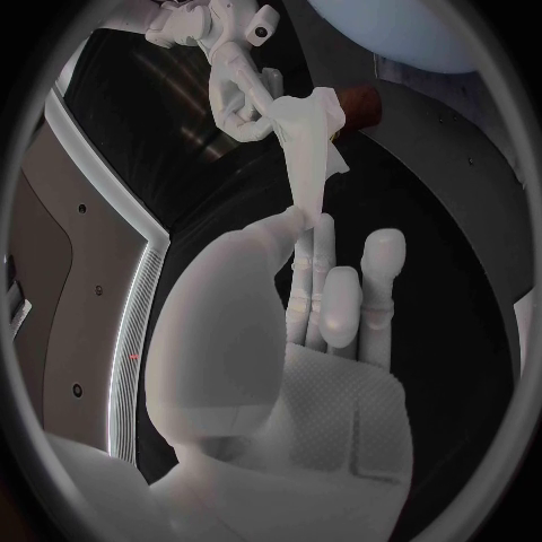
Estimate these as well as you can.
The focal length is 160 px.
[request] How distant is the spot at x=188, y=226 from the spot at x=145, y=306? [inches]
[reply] 26.7
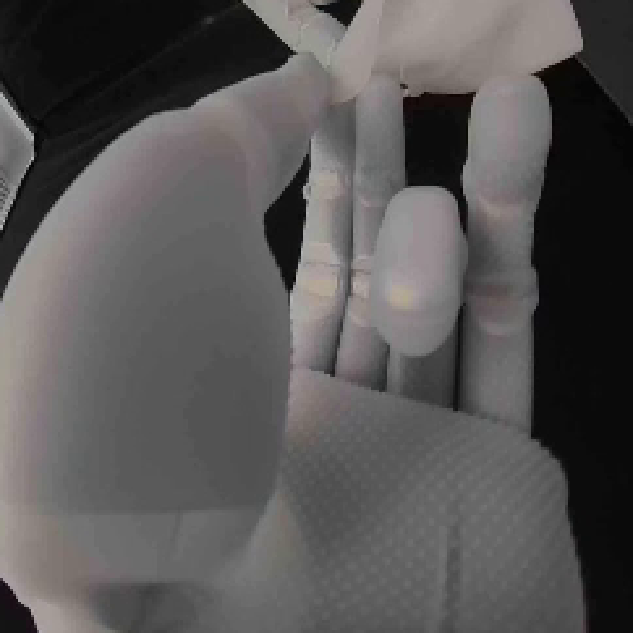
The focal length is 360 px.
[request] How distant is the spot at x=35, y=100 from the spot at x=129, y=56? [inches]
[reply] 19.7
